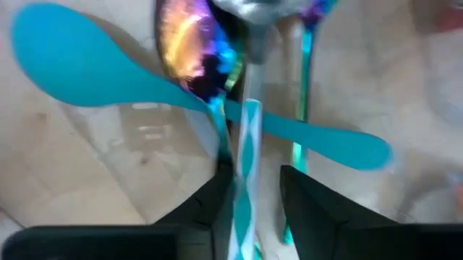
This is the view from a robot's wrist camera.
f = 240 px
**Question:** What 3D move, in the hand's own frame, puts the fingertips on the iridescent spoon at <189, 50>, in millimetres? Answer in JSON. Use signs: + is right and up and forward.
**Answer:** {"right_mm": -26, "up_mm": 54, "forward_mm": -8}

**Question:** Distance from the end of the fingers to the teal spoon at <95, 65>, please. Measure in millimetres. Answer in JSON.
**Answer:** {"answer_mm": 79}

